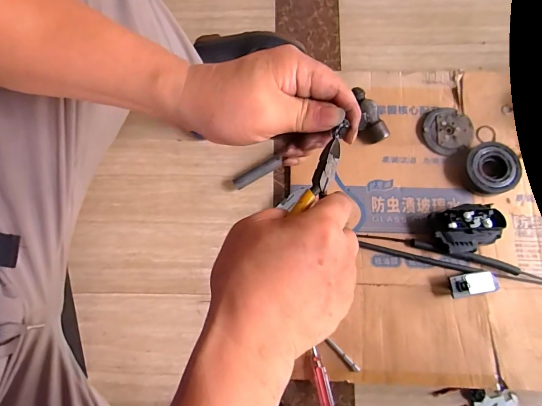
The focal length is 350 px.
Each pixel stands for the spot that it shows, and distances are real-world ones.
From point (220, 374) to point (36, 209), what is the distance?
294 millimetres

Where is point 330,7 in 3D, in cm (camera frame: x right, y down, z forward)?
(14.6, -47.9, 86.0)

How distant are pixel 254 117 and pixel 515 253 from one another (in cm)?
67.8

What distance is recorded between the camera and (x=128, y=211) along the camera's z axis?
73.2cm

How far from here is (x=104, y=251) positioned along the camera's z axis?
0.715 metres

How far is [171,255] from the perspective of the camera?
72.1 centimetres

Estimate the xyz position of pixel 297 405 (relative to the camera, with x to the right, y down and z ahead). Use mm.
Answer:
(49, 368, 638)

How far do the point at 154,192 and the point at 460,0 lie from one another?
0.854 meters

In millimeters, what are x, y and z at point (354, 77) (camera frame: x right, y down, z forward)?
(189, -283, 789)

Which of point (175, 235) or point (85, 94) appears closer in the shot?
point (85, 94)

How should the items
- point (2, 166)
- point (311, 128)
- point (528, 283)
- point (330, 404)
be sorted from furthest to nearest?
point (528, 283) → point (330, 404) → point (2, 166) → point (311, 128)

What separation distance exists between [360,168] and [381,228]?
13.1 cm

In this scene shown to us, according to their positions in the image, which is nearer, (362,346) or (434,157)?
(362,346)

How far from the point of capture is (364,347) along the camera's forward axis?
2.088ft

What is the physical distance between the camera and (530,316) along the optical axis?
2.109 feet

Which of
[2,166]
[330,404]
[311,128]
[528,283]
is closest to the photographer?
[311,128]

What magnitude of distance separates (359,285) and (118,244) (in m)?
0.490

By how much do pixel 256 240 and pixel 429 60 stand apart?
31.31 inches

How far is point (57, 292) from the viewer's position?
39.5cm

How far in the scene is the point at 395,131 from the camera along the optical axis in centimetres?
75.0

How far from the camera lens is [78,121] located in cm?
34.1

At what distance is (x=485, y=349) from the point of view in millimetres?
619

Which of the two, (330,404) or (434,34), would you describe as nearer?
(330,404)
